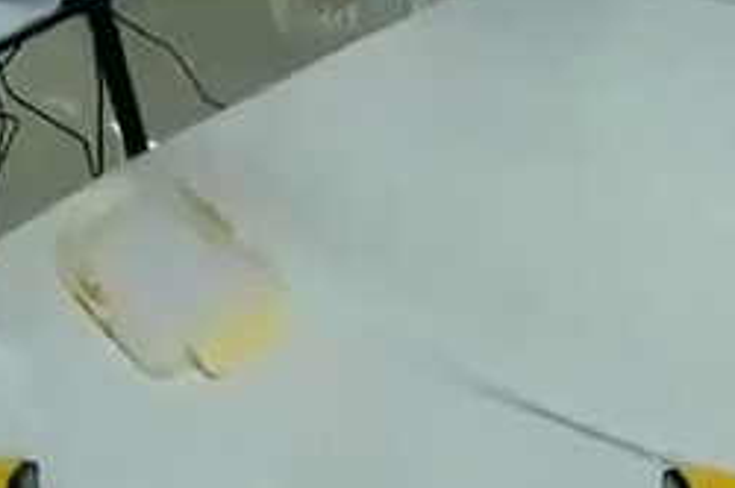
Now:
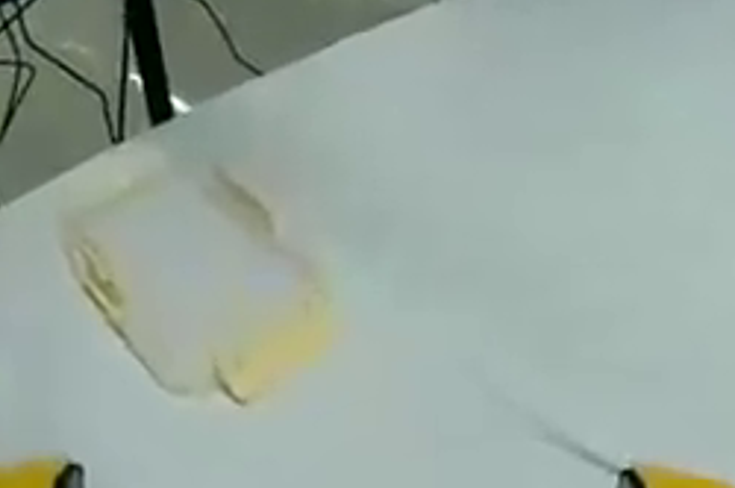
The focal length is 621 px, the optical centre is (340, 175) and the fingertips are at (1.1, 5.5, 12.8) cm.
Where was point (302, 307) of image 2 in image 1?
[265, 301]
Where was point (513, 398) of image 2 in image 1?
[463, 365]
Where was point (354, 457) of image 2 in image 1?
[313, 419]
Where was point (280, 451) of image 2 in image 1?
[248, 418]
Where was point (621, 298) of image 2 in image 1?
[565, 275]
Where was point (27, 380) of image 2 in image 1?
[22, 380]
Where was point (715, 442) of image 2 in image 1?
[680, 402]
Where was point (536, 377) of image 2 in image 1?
[485, 347]
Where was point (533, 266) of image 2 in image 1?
[476, 251]
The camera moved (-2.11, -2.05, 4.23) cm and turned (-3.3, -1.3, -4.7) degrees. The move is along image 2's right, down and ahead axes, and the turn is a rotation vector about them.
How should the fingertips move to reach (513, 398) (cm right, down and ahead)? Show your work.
Match in image 1: (463, 365)
Lens distortion: too large to triangulate
Depth by eye ≈ 26.3 cm
Right of the camera ≈ 7.9 cm
Down from the camera ≈ 10.2 cm
From the fingertips = (right, down, depth) − fingertips = (7.9, 10.2, 26.3) − (1.1, 5.5, 12.8) = (6.8, 4.7, 13.5) cm
Between the fingers? no
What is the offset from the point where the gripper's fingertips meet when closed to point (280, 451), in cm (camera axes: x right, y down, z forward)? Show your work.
Match in image 1: (248, 418)
Lens distortion: large, but it mostly cancels out here
Corrected for the turn = (248, 418) rotated by (3.3, 1.3, 4.7) degrees = (246, 369)
Parallax in y = 369 − 451 = -82 px
Pixels from centre = 369 − 175 = 194 px
Depth = (focal length × move down − pixels from centre × move ahead) ÷ parallax = (621 × (-2.05) − 194 × 4.23) ÷ (-82) = (-1273.05 − 820.62) ÷ (-82) = -2093.67 ÷ (-82) = 25.5 cm
Right of the camera ≈ -2.6 cm
Down from the camera ≈ 12.2 cm
From the fingertips = (right, down, depth) − fingertips = (-2.6, 12.2, 25.5) − (1.1, 5.5, 12.8) = (-3.7, 6.7, 12.7) cm
Between the fingers? no
